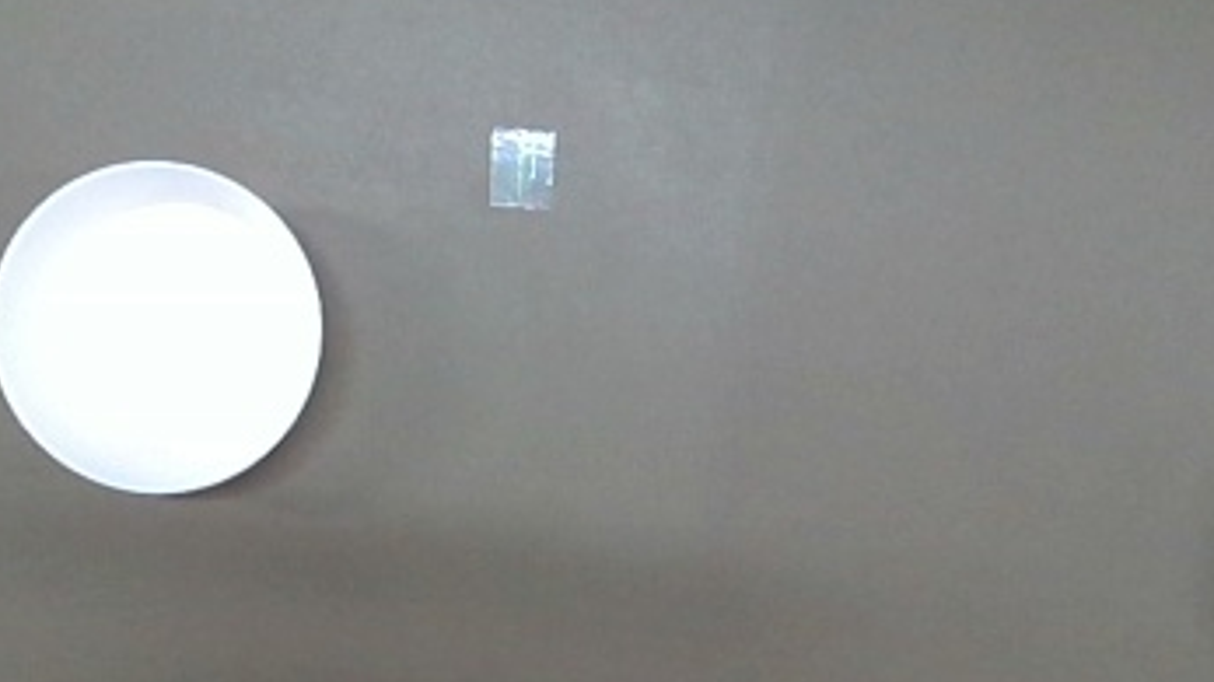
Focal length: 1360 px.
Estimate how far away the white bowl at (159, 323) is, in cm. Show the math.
Actual size ≈ 12.5 cm
Edge pixels: (155, 162), (155, 491)
Apparent size = 491 − 162 = 329 px
Distance = focal length × actual size ÷ apparent size = 1360 × 12.5 ÷ 329 = 51.7 cm
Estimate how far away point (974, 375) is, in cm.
53.1
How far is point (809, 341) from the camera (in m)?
0.53
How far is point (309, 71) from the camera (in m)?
0.52
